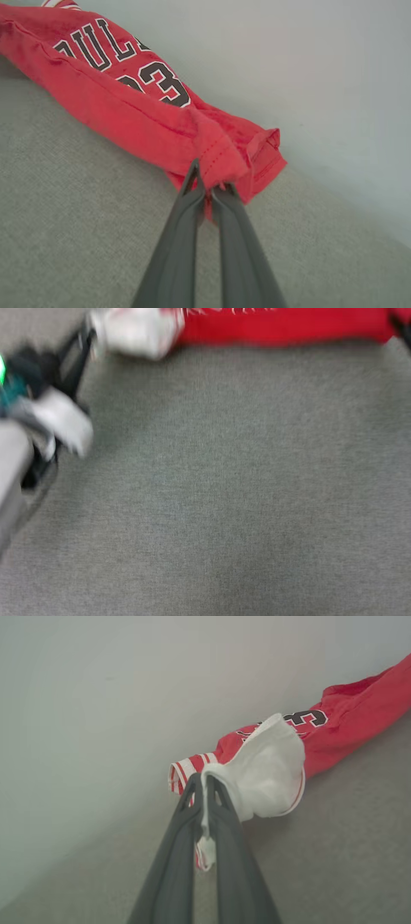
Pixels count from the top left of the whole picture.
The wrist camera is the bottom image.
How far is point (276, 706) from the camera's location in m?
0.46

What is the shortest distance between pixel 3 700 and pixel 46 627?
12.5 cm

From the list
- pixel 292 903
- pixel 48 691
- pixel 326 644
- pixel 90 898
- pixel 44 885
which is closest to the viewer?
pixel 292 903

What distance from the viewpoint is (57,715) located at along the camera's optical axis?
0.34 meters

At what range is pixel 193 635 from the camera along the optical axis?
34.0 centimetres

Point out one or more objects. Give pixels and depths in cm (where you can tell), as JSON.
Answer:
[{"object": "pale wall", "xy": [70, 701], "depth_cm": 33.6}, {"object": "white sleeve", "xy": [271, 770]}]

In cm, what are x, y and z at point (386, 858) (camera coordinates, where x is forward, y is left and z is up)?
(15.8, -14.5, -7.2)

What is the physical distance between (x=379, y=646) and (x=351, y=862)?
584mm

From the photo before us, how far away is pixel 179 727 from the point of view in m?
0.42

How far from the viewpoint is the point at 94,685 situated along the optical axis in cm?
33.4

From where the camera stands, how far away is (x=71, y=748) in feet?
1.23

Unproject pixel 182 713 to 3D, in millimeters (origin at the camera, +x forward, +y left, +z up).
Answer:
(404, 44, 110)

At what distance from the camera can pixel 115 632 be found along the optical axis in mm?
306

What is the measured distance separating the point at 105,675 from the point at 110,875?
0.29 meters

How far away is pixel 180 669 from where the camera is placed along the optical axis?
14.26 inches

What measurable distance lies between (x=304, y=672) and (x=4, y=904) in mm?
650

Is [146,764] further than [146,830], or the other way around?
[146,764]

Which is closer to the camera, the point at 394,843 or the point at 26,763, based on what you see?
the point at 394,843
